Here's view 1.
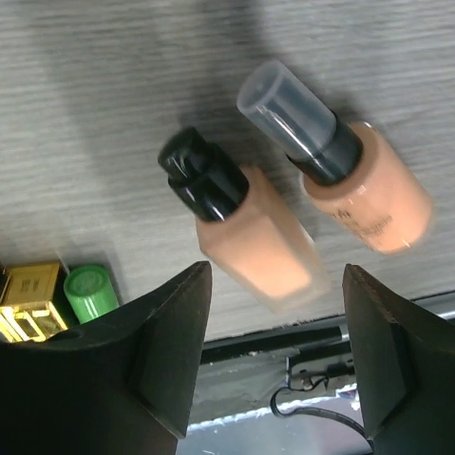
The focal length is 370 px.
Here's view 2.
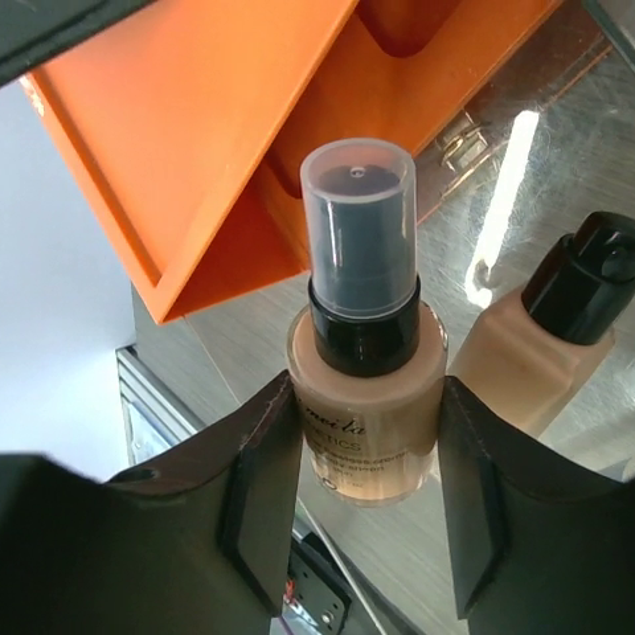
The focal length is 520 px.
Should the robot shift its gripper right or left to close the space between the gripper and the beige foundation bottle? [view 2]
Right.

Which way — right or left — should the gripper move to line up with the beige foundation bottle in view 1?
Right.

